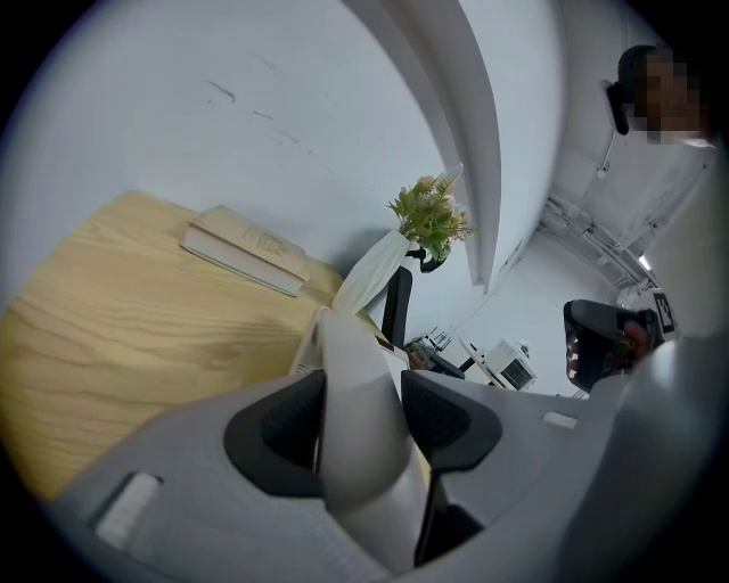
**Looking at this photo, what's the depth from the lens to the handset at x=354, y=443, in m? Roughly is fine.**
0.07 metres

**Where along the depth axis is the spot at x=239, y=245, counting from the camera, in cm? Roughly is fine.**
23 centimetres

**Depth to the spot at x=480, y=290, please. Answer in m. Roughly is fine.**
2.59 metres

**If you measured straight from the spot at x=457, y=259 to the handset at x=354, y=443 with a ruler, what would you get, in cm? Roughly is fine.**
150 centimetres

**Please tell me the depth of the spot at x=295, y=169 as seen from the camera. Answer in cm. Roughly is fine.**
36 centimetres

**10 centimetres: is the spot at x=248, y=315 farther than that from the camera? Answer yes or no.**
Yes

